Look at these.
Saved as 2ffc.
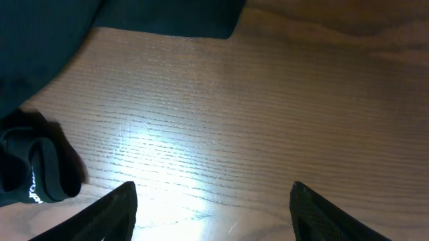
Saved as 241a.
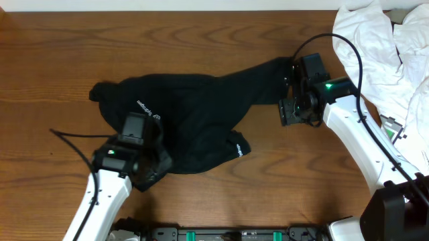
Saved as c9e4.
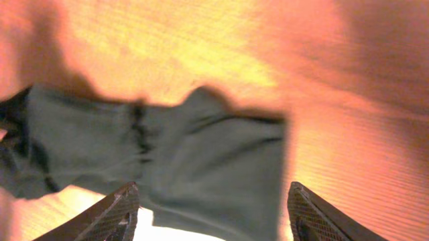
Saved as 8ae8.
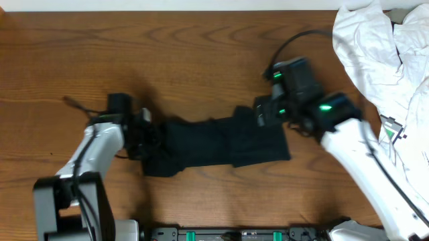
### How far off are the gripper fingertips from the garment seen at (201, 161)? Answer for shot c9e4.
20.6 centimeters

